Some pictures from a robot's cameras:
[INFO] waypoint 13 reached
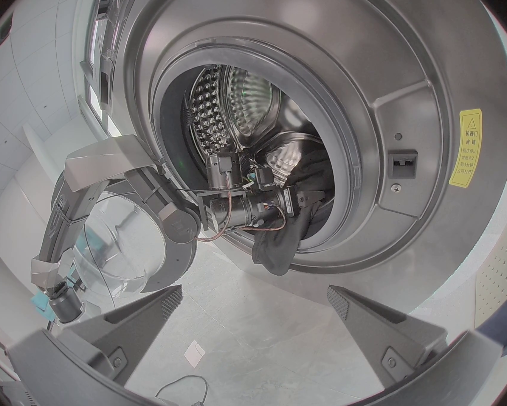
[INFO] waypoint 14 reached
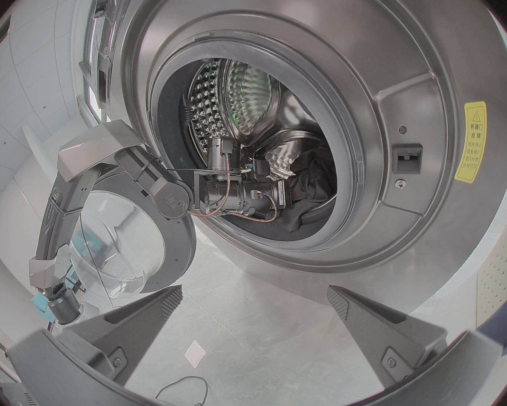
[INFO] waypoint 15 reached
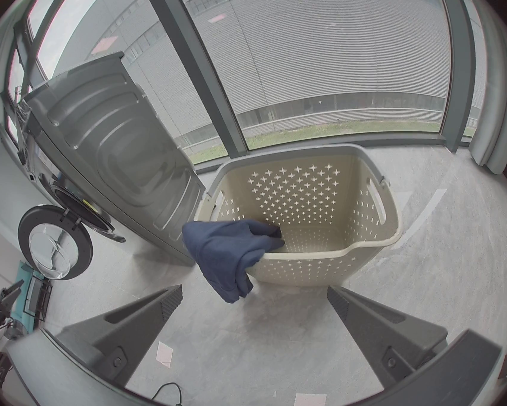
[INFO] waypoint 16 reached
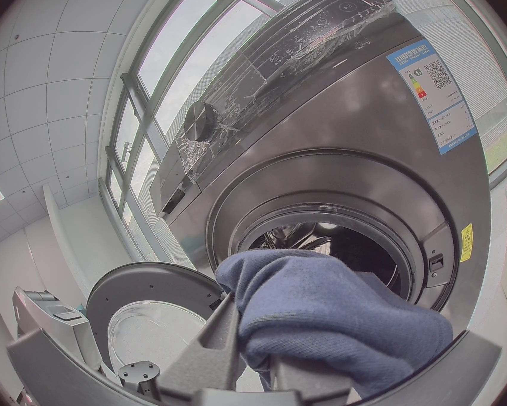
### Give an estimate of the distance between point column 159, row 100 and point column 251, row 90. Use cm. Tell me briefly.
roughly 176.1 cm

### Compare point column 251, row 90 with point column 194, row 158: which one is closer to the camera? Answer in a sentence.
Pretty sure it's point column 251, row 90.

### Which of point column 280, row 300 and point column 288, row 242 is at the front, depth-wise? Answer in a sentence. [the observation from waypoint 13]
Point column 288, row 242 is closest.

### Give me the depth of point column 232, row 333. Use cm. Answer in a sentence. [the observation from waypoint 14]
I'd say 43.8 cm.

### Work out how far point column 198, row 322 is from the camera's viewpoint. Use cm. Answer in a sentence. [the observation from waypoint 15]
The depth is 47.4 cm.

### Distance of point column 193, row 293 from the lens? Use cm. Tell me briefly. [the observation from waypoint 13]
65.1 cm from the camera.

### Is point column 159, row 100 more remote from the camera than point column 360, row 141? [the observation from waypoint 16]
yes

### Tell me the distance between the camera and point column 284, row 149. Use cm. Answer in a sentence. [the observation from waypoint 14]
I'd estimate 46.7 cm.

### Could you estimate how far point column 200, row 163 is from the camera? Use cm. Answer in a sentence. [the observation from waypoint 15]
I'd estimate 118.1 cm.

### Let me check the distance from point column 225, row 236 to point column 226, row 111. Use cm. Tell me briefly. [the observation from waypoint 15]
About 75.6 cm, straight-line.

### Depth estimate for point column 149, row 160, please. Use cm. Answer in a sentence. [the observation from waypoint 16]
The camera is 168.3 cm from point column 149, row 160.

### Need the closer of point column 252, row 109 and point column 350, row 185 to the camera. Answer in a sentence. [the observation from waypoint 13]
Point column 350, row 185 is nearer the lens.

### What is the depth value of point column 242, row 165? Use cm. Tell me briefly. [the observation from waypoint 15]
Estimated at 41.8 cm.

